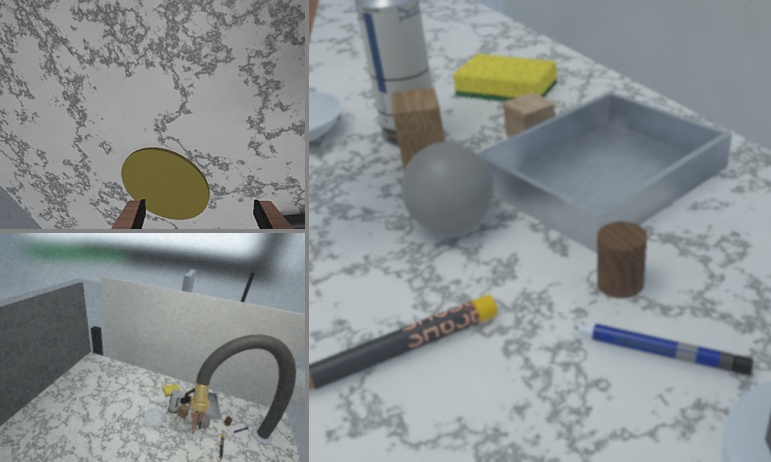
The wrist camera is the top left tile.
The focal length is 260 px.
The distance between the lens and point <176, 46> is 0.194 meters.
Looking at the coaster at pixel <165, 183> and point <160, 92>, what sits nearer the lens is point <160, 92>.
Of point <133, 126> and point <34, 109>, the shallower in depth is point <133, 126>.
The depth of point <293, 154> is 0.196 meters.
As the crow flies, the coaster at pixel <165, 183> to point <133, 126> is 0.071 meters.
